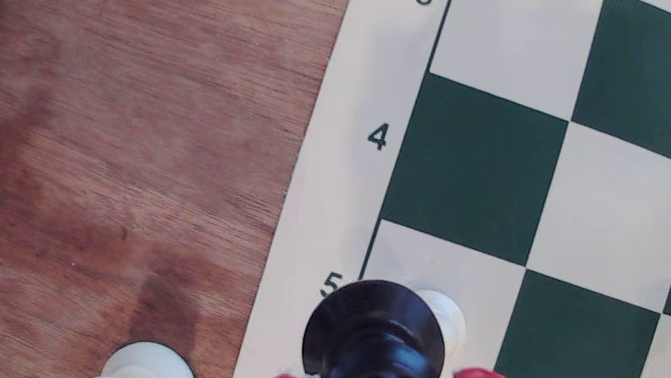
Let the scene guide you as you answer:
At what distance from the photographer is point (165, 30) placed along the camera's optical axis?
0.213 m

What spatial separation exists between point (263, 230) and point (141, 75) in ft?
0.166

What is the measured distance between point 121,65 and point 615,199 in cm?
12.8

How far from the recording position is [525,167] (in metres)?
0.205

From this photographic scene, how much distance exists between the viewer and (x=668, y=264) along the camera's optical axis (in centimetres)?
20.1

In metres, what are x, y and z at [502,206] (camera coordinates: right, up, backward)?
(0.040, -0.004, -0.204)

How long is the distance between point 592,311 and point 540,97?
0.177 ft

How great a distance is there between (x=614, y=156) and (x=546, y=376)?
57 millimetres

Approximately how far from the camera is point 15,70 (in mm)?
215

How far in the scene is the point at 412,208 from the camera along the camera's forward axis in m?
0.205

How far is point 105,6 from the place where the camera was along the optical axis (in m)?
0.214

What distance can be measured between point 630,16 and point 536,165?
0.047 m

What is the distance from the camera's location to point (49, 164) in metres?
0.212

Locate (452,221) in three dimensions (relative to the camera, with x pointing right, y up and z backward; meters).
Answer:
(0.028, -0.008, -0.205)

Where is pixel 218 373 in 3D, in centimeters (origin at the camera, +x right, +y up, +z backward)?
(-2.9, -4.5, -20.6)

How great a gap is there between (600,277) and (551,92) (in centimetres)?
4.7

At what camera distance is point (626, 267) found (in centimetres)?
20.2

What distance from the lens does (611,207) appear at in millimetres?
203
